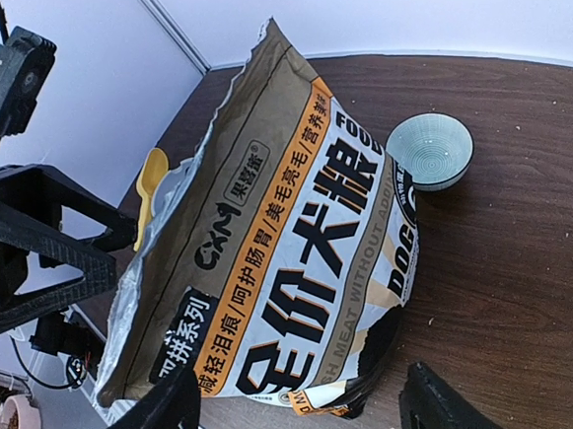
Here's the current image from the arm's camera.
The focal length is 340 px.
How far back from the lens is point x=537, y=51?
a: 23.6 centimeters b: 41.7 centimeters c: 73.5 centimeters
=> b: 41.7 centimeters
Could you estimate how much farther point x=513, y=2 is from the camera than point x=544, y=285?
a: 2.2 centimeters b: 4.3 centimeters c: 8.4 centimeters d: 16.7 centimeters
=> c: 8.4 centimeters
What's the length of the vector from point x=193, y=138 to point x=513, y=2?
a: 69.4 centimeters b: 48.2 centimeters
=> a: 69.4 centimeters
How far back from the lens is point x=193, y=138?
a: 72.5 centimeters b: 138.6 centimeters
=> a: 72.5 centimeters
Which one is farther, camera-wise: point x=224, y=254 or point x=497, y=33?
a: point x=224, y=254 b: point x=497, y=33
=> b: point x=497, y=33
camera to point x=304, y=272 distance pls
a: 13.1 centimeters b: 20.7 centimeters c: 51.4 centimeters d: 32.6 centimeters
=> b: 20.7 centimeters
